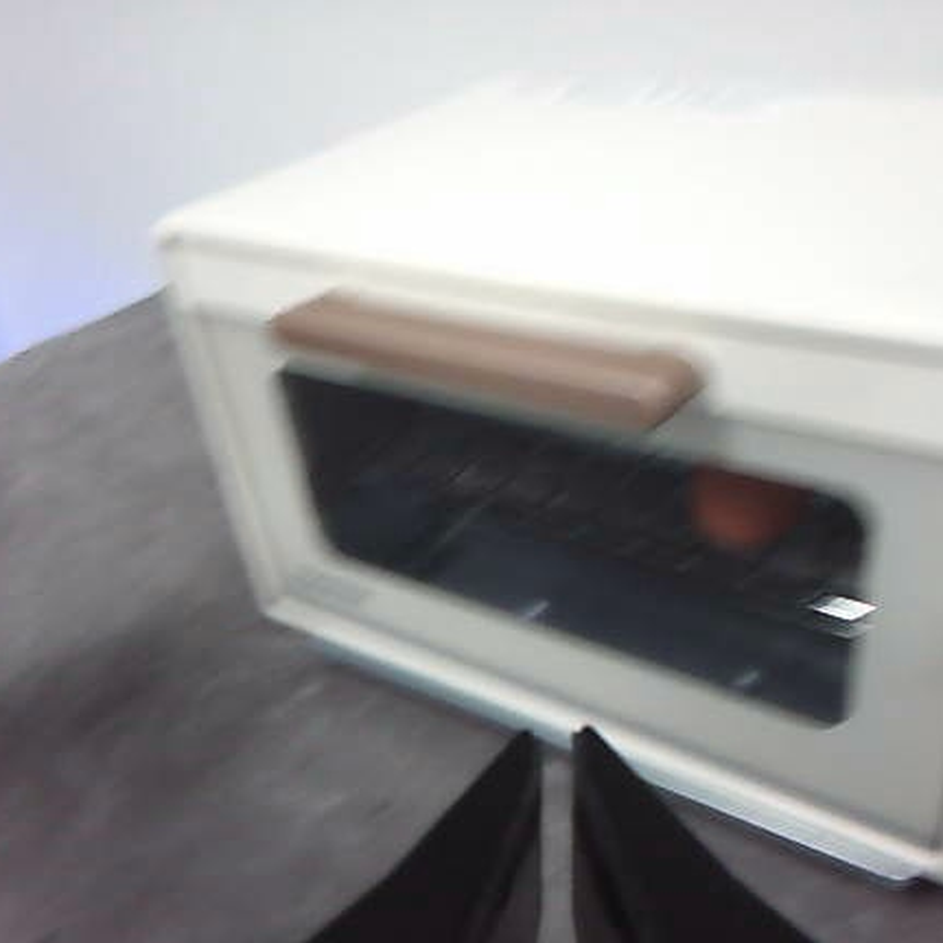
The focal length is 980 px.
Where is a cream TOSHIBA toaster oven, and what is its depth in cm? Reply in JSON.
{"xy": [779, 443], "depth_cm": 26.1}
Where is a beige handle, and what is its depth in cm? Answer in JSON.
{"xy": [629, 388], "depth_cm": 24.8}
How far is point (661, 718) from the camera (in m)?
0.353
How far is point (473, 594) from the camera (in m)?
0.379
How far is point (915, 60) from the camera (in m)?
0.567
